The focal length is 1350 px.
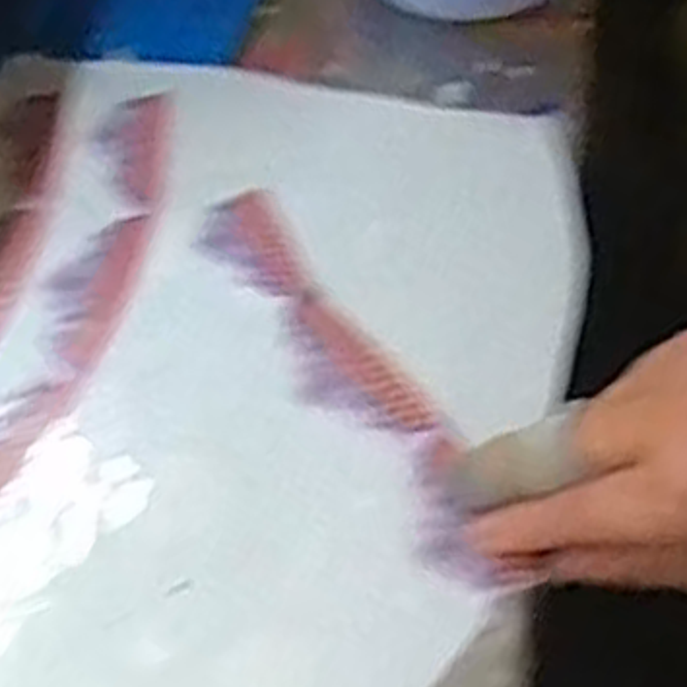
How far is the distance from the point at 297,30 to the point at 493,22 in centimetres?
9.2

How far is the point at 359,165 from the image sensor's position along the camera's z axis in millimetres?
578

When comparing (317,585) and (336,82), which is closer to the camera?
(317,585)

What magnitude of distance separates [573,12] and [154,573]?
321mm

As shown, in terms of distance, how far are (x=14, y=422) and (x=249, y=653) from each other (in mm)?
129

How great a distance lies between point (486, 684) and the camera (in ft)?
1.44

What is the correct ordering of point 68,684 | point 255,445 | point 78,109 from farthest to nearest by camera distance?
point 78,109
point 255,445
point 68,684

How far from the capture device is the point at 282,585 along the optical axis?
464 millimetres

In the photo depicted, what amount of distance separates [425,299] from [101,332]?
5.01 inches

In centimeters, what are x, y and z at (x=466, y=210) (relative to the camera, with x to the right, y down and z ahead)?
(5.1, -5.5, 55.7)

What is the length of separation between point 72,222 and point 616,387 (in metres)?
0.25

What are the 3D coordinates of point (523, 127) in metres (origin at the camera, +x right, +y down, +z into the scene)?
(0.078, -0.094, 0.582)

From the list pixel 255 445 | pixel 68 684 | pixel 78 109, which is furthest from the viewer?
pixel 78 109

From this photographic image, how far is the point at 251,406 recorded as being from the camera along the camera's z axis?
50.3cm

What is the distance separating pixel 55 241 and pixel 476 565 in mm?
224

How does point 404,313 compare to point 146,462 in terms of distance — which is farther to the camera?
point 404,313

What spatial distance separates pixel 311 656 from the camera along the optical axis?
451 mm

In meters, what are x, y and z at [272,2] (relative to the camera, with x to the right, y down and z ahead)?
(-0.034, -0.162, 0.633)

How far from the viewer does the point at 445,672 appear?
446 millimetres

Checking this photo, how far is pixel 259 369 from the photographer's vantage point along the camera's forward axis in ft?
1.69

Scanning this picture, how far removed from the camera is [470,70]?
606 millimetres

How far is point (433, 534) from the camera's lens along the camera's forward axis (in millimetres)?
471
